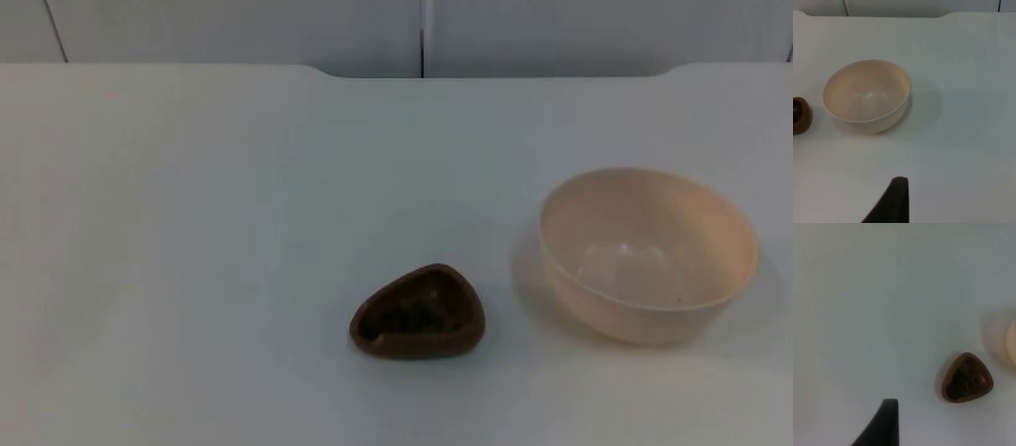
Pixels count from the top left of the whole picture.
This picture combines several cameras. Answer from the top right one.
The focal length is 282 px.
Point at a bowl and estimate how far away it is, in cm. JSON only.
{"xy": [867, 94], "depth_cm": 54.3}
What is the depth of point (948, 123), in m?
0.493
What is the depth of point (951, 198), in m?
0.404
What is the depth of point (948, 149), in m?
0.458
